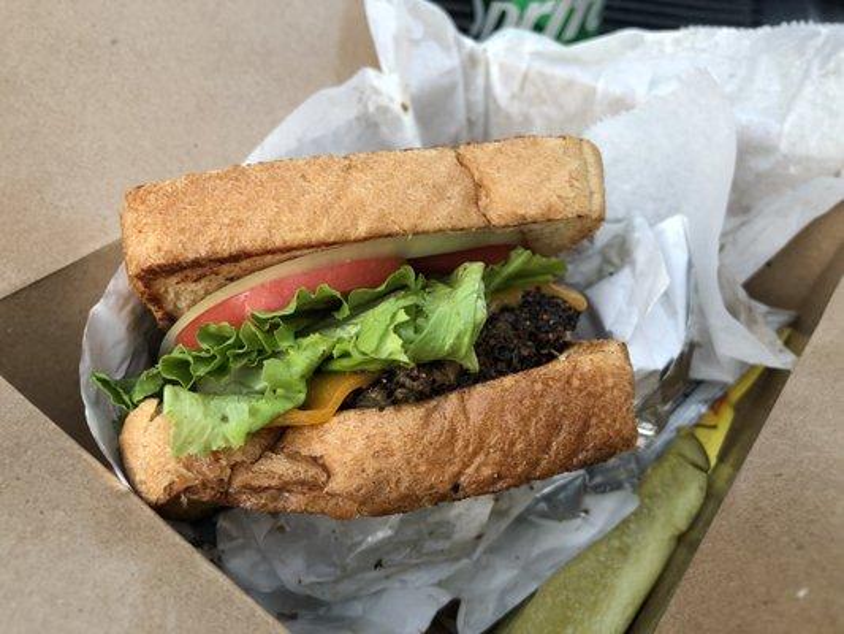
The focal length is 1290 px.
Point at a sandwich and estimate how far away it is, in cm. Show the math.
Position in the image: (369, 328)
Edges: (94, 376), (583, 300)
Size in the image = sqrt((583 - 94)^2 + (376 - 300)^2) = 495 px
Actual size ≈ 12.1 cm
Distance = focal length * actual size / size in the image = 1290 * 12.1 / 495 = 31.5 cm
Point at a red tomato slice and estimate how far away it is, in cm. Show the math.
Position in the image: (288, 289)
Edges: (176, 338), (401, 259)
Size in the image = sqrt((401 - 176)^2 + (338 - 259)^2) = 238 px
Actual size ≈ 6.0 cm
Distance = focal length * actual size / size in the image = 1290 * 6.0 / 238 = 32.5 cm
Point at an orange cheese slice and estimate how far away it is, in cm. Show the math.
Position in the image: (325, 398)
Edges: (269, 425), (377, 373)
Size in the image = sqrt((377 - 269)^2 + (425 - 373)^2) = 120 px
Actual size ≈ 2.9 cm
Distance = focal length * actual size / size in the image = 1290 * 2.9 / 120 = 31.2 cm
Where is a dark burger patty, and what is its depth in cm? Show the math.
Position in the image: (491, 347)
Edges: (349, 406), (577, 313)
Size in the image = sqrt((577 - 349)^2 + (406 - 313)^2) = 246 px
Actual size ≈ 6.3 cm
Distance = focal length * actual size / size in the image = 1290 * 6.3 / 246 = 33.0 cm
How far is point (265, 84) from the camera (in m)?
0.40
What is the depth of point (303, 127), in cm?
39.5
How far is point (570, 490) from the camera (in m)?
0.39
